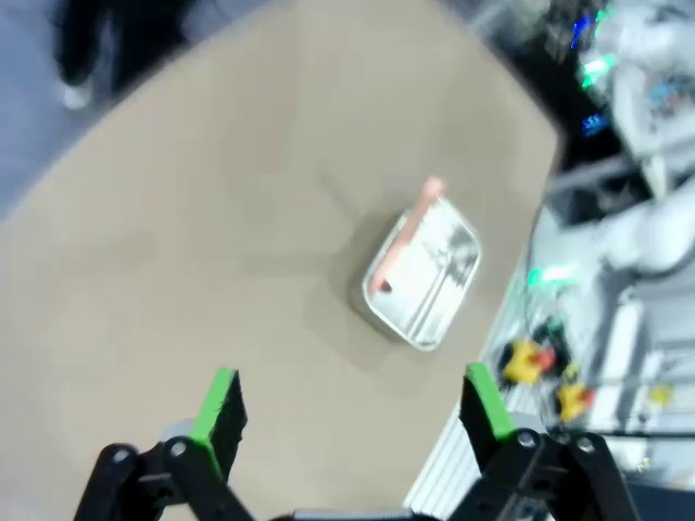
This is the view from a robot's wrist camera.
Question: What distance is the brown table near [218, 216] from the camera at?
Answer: around 16.5 inches

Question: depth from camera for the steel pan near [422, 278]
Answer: around 21.1 inches

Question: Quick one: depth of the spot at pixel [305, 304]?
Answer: around 17.7 inches

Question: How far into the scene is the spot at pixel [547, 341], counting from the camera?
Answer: around 32.7 inches

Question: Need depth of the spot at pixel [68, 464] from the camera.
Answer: around 11.7 inches

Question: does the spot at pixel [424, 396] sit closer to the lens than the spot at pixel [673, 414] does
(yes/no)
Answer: yes

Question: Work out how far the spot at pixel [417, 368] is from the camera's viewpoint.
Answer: around 19.9 inches

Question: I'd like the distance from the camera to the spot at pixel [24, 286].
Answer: around 12.1 inches

